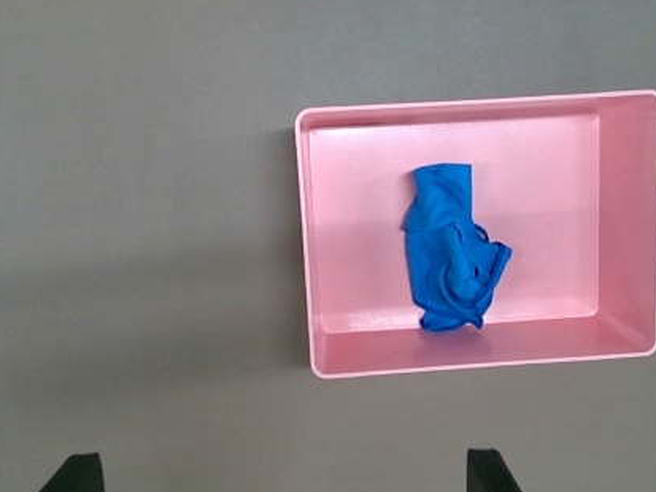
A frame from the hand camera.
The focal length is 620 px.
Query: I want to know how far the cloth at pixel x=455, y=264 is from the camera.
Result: About 57.1 centimetres.
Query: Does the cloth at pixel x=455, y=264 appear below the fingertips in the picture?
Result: No.
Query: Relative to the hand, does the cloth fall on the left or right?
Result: Right.
